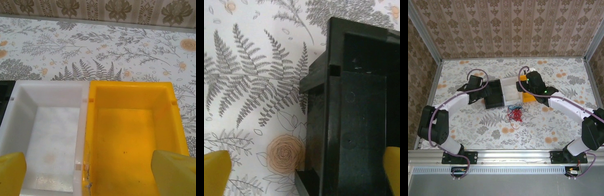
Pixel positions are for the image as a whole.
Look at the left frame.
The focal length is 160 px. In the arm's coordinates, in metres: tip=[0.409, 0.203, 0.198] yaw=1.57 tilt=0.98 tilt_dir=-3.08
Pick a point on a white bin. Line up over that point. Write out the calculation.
White bin: at (50, 134)
Going straight down, the gripper lands at: (99, 179)
Error right in the image ~ -0.085 m
Error up in the image ~ 0.075 m
Image right, in the arm's axes = (cos(yaw), sin(yaw)) = (cos(1.57), sin(1.57)) = (0.001, 1.000)
Image up, in the arm's axes = (-sin(yaw), cos(yaw)) = (-1.000, 0.001)
Move = error right * image right + error up * image up = -0.085 * (0.001, 1.000) + 0.075 * (-1.000, 0.001) = (-0.075, -0.085) m
Target = tip + move = (0.409, 0.203) + (-0.075, -0.085) = (0.334, 0.118) m
Length of the move = sqrt((-0.075)**2 + (-0.085)**2) = 0.113 m
Lined up already (within 0.02 m)? 0.113 >= 0.02, so no
